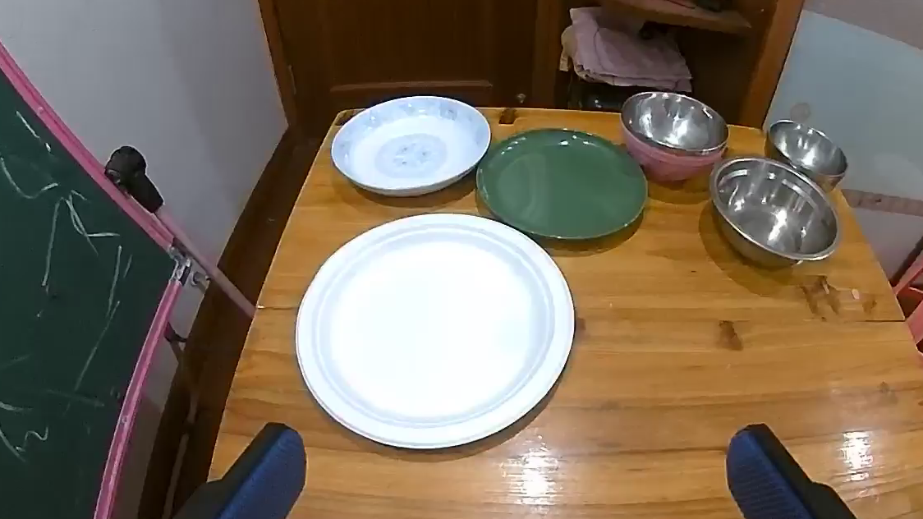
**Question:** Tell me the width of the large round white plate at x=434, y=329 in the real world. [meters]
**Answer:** 0.23 meters.

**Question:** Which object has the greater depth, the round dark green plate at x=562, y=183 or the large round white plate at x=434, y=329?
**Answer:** The round dark green plate.

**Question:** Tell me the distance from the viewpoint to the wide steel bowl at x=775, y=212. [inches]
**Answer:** 20 inches.

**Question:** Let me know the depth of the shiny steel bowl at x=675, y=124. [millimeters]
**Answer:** 545 millimeters.

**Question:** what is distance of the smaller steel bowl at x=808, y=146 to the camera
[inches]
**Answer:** 21 inches.

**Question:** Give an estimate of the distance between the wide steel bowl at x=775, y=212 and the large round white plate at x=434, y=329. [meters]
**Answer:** 0.38 meters.

